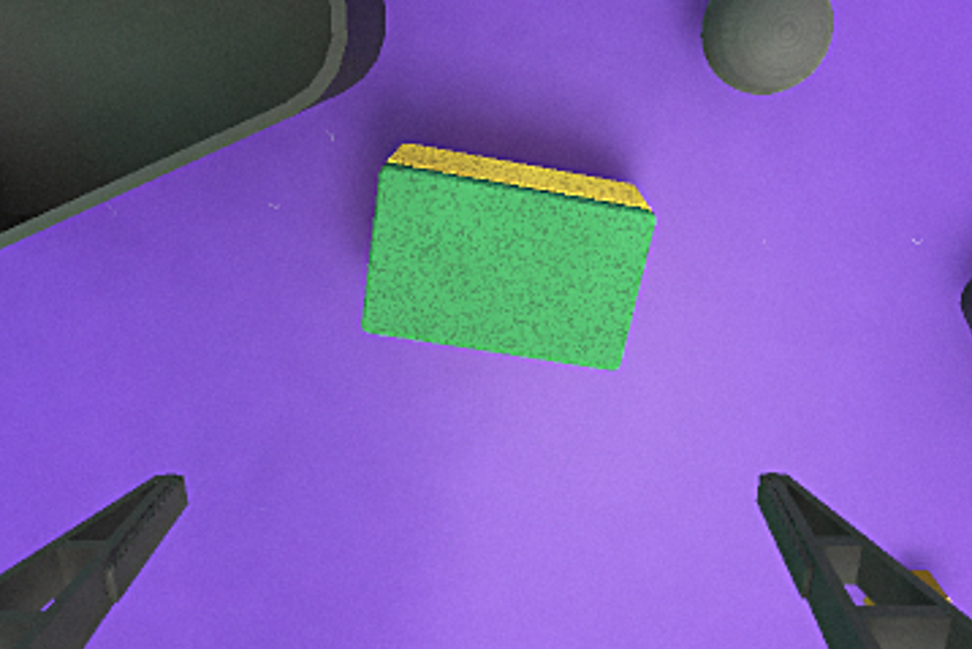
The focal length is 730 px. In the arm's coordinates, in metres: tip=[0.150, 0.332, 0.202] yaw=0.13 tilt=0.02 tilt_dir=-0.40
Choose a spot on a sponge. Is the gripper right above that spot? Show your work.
Sponge: at (506, 256)
Going straight down, the gripper lands at: (493, 279)
Error right in the image: about 0.004 m
Error up in the image: about 0.008 m
Image right, in the arm's axes = (cos(yaw), sin(yaw)) = (cos(0.13), sin(0.13)) = (0.992, 0.130)
Image up, in the arm's axes = (-sin(yaw), cos(yaw)) = (-0.130, 0.992)
Move = error right * image right + error up * image up = 0.004 * (0.992, 0.130) + 0.008 * (-0.130, 0.992) = (0.003, 0.008) m
Goal = tip + move = (0.150, 0.332) + (0.003, 0.008) = (0.153, 0.340) m
Distance to move = sqrt(0.003^2 + 0.008^2) = 0.009 m
Lined up (within 0.02 m)? 0.009 < 0.02, so yes
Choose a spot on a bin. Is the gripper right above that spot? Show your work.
Bin: at (99, 66)
Going straight down, the gripper lands at: (493, 279)
Error right in the image: about -0.130 m
Error up in the image: about 0.061 m
Image right, in the arm's axes = (cos(yaw), sin(yaw)) = (cos(0.13), sin(0.13)) = (0.992, 0.130)
Image up, in the arm's axes = (-sin(yaw), cos(yaw)) = (-0.130, 0.992)
Move = error right * image right + error up * image up = -0.130 * (0.992, 0.130) + 0.061 * (-0.130, 0.992) = (-0.137, 0.044) m
Goal = tip + move = (0.150, 0.332) + (-0.137, 0.044) = (0.013, 0.376) m
Distance to move = sqrt((-0.137)^2 + 0.044^2) = 0.144 m
Lined up (within 0.02 m)? 0.144 >= 0.02, so no
